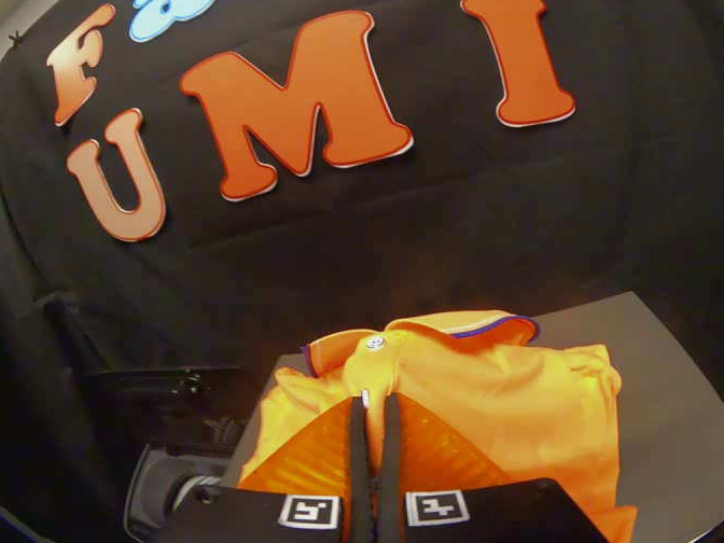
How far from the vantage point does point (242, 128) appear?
550 mm

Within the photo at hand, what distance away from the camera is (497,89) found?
481 millimetres

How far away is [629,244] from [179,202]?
0.972 m

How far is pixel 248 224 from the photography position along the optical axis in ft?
2.171

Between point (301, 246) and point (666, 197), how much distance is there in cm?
81.0

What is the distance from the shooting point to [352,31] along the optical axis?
0.451 metres

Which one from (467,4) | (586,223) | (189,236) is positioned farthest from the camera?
(189,236)

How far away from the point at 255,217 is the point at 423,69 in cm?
44.3

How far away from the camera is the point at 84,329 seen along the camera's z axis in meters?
0.780

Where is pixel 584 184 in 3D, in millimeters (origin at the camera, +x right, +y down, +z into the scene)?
(423, -183, 542)

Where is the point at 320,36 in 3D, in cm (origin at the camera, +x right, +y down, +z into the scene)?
(-7.7, -45.8, 45.7)

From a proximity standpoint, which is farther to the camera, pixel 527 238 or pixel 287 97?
pixel 527 238

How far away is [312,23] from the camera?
446mm

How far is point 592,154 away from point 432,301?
0.471m

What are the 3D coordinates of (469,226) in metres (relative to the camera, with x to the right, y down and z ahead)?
(0.198, -0.093, 0.615)

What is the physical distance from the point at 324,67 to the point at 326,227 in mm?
340

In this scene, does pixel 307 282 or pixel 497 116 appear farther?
pixel 307 282

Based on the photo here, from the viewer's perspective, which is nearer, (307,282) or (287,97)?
(287,97)

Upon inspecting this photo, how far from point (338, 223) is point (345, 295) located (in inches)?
7.11

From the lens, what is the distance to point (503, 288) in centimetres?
67.1

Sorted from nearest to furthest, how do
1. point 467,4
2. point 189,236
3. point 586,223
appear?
point 467,4 < point 586,223 < point 189,236

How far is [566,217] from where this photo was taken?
579 mm

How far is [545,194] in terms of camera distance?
1.848 ft
